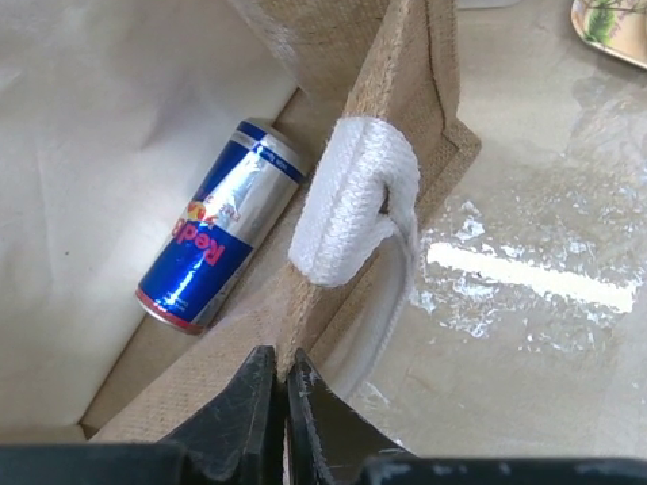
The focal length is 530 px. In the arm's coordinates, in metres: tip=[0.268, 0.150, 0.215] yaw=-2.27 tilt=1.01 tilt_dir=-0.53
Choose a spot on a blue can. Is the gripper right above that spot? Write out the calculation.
Blue can: at (256, 174)
Going straight down, the gripper lands at: (367, 354)
Error right in the image ≈ -0.057 m
Error up in the image ≈ 0.106 m
Image right, in the arm's axes = (cos(yaw), sin(yaw)) = (cos(-2.27), sin(-2.27)) = (-0.644, -0.765)
Image up, in the arm's axes = (-sin(yaw), cos(yaw)) = (0.765, -0.644)
Move = error right × image right + error up × image up = -0.057 × (-0.644, -0.765) + 0.106 × (0.765, -0.644) = (0.118, -0.025) m
Target = tip + move = (0.268, 0.150) + (0.118, -0.025) = (0.386, 0.125) m
Distance to move = √(0.118² + (-0.025)²) = 0.121 m
Lined up (within 0.02 m)? 0.121 ≥ 0.02, so no
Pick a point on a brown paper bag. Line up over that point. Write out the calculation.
Brown paper bag: at (317, 8)
Going straight down, the gripper lands at: (367, 354)
Error right in the image ≈ 0.013 m (measured in the arm's xy plane; from this camera angle, the point appears left of the landing spot)
Error up in the image ≈ 0.100 m
Image right, in the arm's axes = (cos(yaw), sin(yaw)) = (cos(-2.27), sin(-2.27)) = (-0.644, -0.765)
Image up, in the arm's axes = (-sin(yaw), cos(yaw)) = (0.765, -0.644)
Move = error right × image right + error up × image up = 0.013 × (-0.644, -0.765) + 0.100 × (0.765, -0.644) = (0.068, -0.074) m
Target = tip + move = (0.268, 0.150) + (0.068, -0.074) = (0.336, 0.076) m
Distance to move = √(0.068² + (-0.074)²) = 0.100 m
Lined up before moving (within 0.02 m)? 0.100 ≥ 0.02, so no
